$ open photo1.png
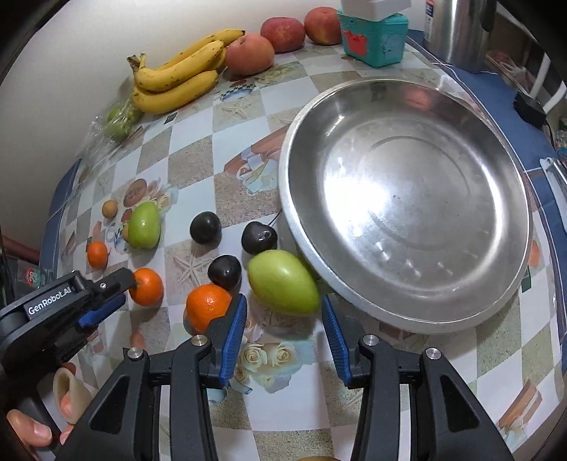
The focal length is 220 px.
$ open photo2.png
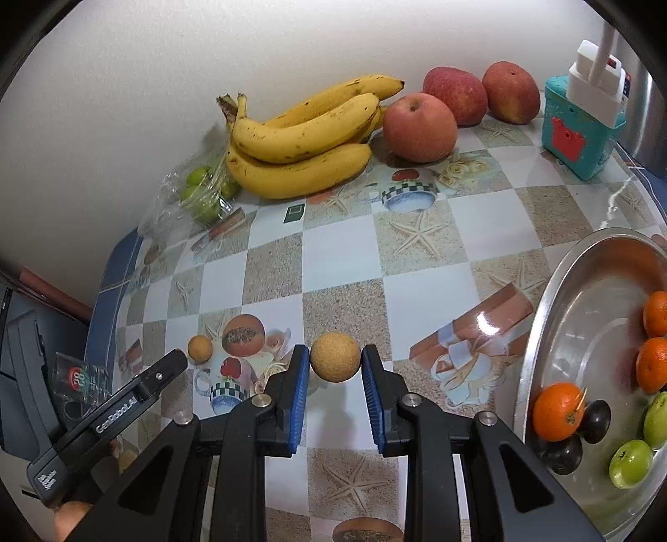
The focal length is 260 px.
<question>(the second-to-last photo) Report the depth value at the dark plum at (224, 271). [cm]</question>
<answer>15.7 centimetres</answer>
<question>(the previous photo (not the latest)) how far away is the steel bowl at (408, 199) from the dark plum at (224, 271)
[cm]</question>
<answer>15.8 centimetres</answer>
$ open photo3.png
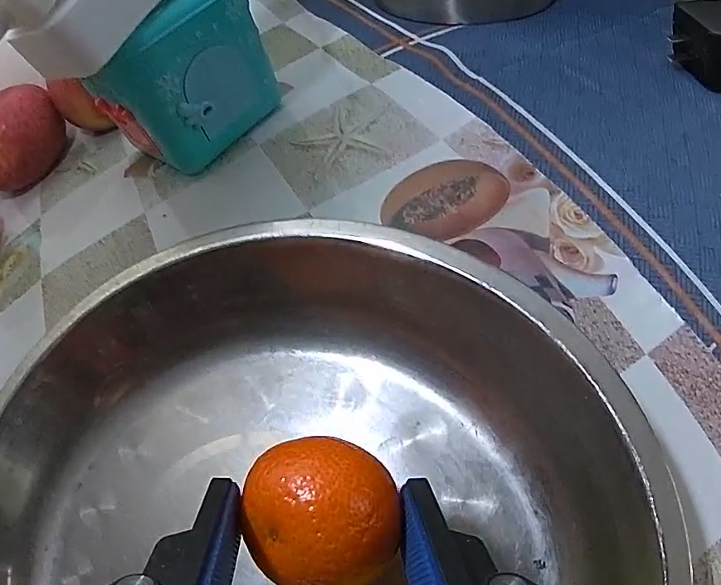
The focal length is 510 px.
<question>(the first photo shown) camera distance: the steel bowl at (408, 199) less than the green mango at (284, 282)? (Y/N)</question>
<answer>N</answer>
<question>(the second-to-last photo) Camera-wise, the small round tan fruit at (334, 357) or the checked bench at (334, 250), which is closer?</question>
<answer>the small round tan fruit</answer>
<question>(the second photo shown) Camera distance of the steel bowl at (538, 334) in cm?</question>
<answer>10.6 centimetres</answer>
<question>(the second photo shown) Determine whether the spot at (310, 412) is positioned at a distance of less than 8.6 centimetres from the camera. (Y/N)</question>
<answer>N</answer>
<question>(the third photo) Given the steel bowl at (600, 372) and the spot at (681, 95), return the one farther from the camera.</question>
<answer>the spot at (681, 95)</answer>
